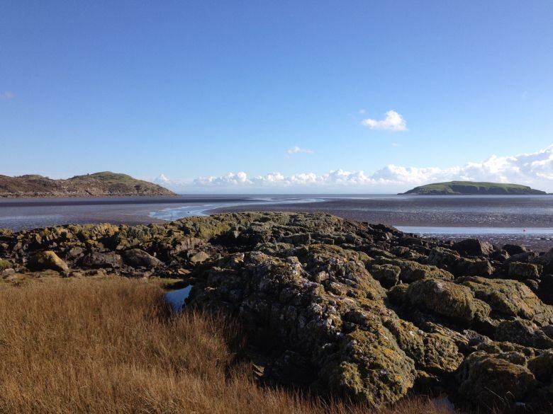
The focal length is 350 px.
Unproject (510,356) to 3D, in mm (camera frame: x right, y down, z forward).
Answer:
(4000, 2561, 5953)

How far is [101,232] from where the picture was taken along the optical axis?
29.4 meters

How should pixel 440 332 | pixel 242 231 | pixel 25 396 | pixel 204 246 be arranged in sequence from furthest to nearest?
pixel 242 231
pixel 204 246
pixel 440 332
pixel 25 396

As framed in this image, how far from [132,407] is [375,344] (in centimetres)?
398

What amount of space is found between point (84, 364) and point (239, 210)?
7334 cm

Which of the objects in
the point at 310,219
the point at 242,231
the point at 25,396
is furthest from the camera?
the point at 310,219

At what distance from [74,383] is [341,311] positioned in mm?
4830

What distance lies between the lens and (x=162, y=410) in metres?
4.83

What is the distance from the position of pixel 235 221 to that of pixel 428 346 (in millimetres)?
32814

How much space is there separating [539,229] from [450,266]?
37.8m

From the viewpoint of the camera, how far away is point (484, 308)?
8562 mm

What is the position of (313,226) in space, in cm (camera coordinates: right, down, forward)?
(406, 209, 3797)

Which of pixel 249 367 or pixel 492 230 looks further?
pixel 492 230

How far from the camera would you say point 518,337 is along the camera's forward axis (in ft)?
25.1

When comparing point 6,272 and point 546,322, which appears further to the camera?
point 6,272

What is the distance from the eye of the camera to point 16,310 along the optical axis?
8477mm

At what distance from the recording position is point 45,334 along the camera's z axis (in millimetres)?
7301

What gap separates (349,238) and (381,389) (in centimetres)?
1799

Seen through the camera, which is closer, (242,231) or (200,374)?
(200,374)

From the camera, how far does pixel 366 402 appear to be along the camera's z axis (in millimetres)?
5297

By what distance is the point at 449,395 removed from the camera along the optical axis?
5.82 m

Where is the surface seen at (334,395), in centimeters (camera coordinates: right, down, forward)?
(92, 299, 552)

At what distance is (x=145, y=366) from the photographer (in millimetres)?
6254
